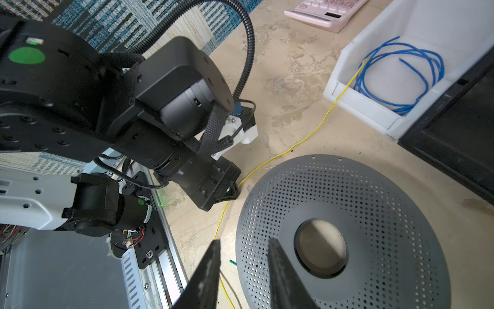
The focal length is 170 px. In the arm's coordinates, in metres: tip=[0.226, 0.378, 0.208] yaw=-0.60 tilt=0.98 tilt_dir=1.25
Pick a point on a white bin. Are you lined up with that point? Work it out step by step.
White bin: at (448, 27)
Where the gripper would land, going straight down: (293, 246)
Error right in the image ≈ 0.253 m
Error up in the image ≈ 0.254 m
Image right, in the arm's axes = (cos(yaw), sin(yaw)) = (cos(-0.60), sin(-0.60)) = (0.825, -0.565)
Image up, in the arm's axes = (-sin(yaw), cos(yaw)) = (0.565, 0.825)
Move = error right * image right + error up * image up = 0.253 * (0.825, -0.565) + 0.254 * (0.565, 0.825) = (0.352, 0.067) m
New position = tip + move = (0.226, 0.378) + (0.352, 0.067) = (0.578, 0.445) m
Distance to move = sqrt(0.352^2 + 0.067^2) = 0.358 m
Lined up (within 0.02 m)? 0.358 >= 0.02, so no
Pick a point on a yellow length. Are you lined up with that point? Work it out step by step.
Yellow length: at (364, 61)
Where the gripper would land, going straight down: (293, 246)
Error right in the image ≈ 0.148 m
Error up in the image ≈ 0.243 m
Image right, in the arm's axes = (cos(yaw), sin(yaw)) = (cos(-0.60), sin(-0.60)) = (0.825, -0.565)
Image up, in the arm's axes = (-sin(yaw), cos(yaw)) = (0.565, 0.825)
Move = error right * image right + error up * image up = 0.148 * (0.825, -0.565) + 0.243 * (0.565, 0.825) = (0.259, 0.117) m
New position = tip + move = (0.226, 0.378) + (0.259, 0.117) = (0.485, 0.495) m
Distance to move = sqrt(0.259^2 + 0.117^2) = 0.284 m
Lined up (within 0.02 m)? 0.284 >= 0.02, so no
